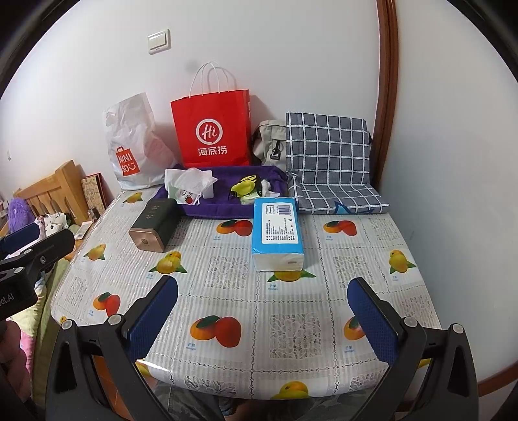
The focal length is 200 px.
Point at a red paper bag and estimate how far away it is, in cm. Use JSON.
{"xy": [211, 123], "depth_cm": 53.9}
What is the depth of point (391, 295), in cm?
30.2
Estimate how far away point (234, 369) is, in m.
0.23
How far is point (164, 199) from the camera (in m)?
0.45
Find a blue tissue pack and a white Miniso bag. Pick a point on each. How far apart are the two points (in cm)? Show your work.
Blue tissue pack: at (277, 249), depth ≈ 33.4 cm
White Miniso bag: at (141, 158), depth ≈ 51.7 cm
Offset across the image ≈ 46.8 cm
Depth offset = 51.7 − 33.4 = 18.3 cm
Straight-line distance = √(offset across the image² + depth offset²) = √(46.8² + 18.3²) = 50.3 cm
